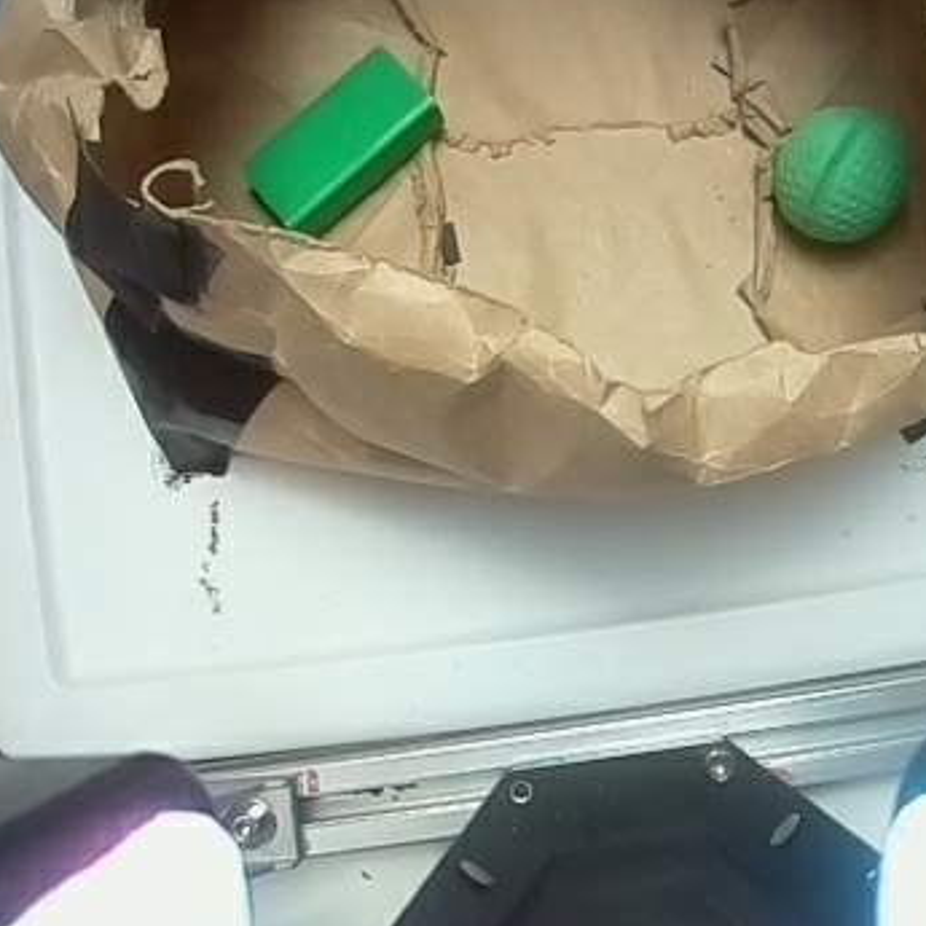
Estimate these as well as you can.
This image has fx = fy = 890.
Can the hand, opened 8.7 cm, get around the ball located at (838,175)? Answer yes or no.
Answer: yes
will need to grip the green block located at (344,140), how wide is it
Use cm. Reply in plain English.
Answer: The width across the green block located at (344,140) works out to 3.3 cm.
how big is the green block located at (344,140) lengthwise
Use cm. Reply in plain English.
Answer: The span of the green block located at (344,140) along its longest direction is 6.3 cm.
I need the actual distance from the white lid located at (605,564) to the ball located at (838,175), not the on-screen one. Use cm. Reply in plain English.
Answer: Taking depth into account, the white lid located at (605,564) and the ball located at (838,175) are 13.7 cm apart.
